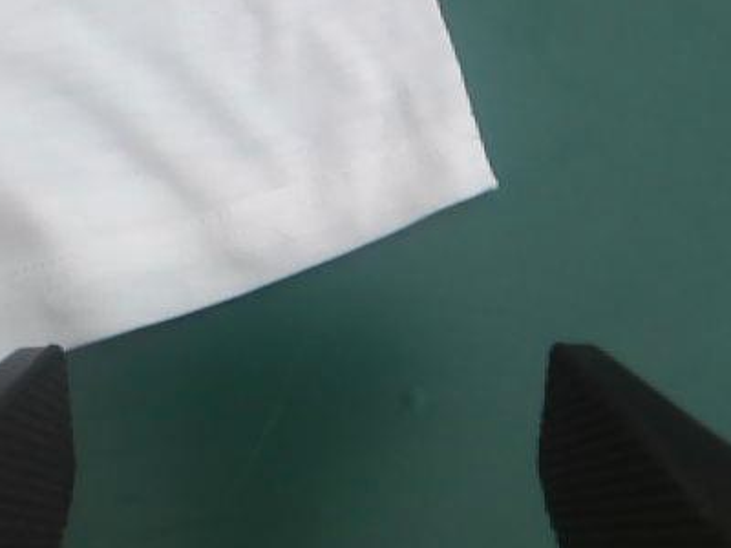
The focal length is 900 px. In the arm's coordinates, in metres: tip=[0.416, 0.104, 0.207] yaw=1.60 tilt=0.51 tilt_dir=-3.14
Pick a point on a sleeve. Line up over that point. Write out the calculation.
Sleeve: pixel (112, 143)
Where the gripper would land: (286, 359)
Gap right in the image ≈ -0.047 m
Gap up in the image ≈ 0.056 m
Image right, in the arm's axes = (cos(yaw), sin(yaw)) = (cos(1.60), sin(1.60)) = (-0.029, 1.000)
Image up, in the arm's axes = (-sin(yaw), cos(yaw)) = (-1.000, -0.029)
Move = gap right × image right + gap up × image up = -0.047 × (-0.029, 1.000) + 0.056 × (-1.000, -0.029) = (-0.055, -0.049) m
Goal = tip + move = (0.416, 0.104) + (-0.055, -0.049) = (0.361, 0.055) m
Length of the move = √((-0.055)² + (-0.049)²) = 0.074 m
Lined up before the move (within 0.02 m)? 0.074 ≥ 0.02, so no
